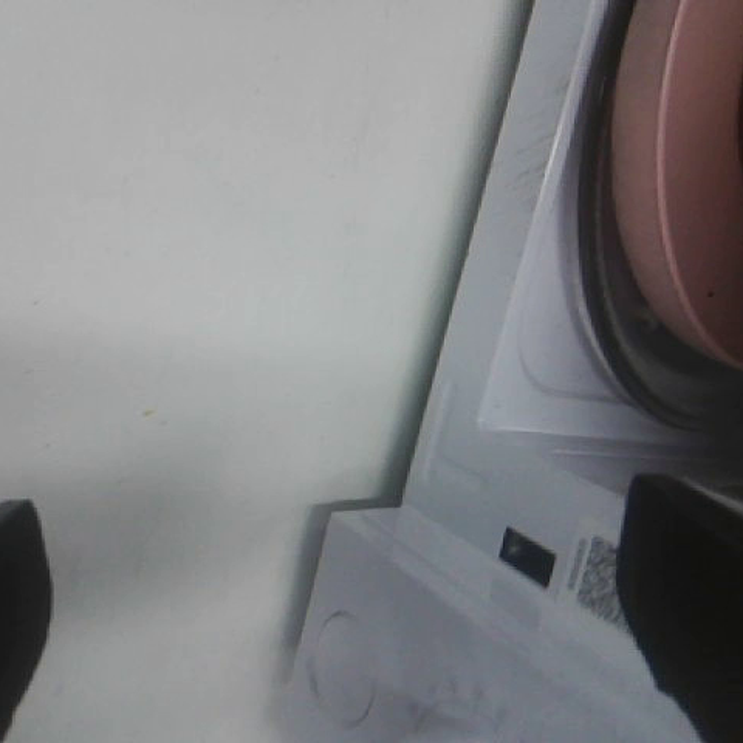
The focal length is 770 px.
gripper pushed 10 inches where it points... still short of the plate located at (705,203)? True or false? False.
Which direction, left or right, aligns the end effector with the plate located at (705,203)? Right.
